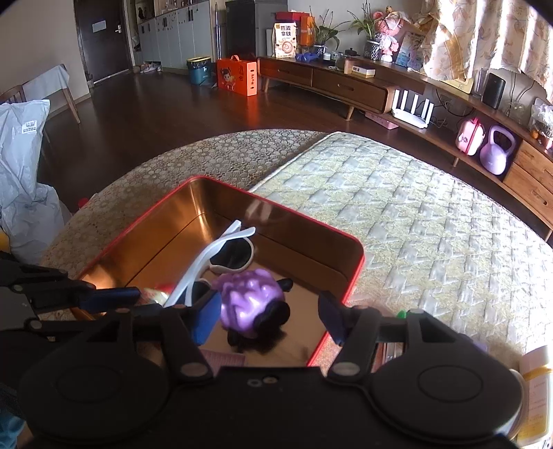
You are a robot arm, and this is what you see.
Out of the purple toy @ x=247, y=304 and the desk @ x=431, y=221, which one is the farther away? The desk, by depth.
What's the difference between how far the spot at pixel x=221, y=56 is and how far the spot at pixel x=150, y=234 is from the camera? 188.1 cm, approximately.
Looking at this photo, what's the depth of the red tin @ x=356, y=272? Close to 17.7 cm.
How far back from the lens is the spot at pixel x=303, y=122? Around 159.4 cm.
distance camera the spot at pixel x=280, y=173 Maybe 35.7 cm.
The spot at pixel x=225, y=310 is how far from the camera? It's 17.6 cm away.
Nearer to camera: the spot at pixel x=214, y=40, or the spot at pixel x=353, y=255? Should be the spot at pixel x=353, y=255.
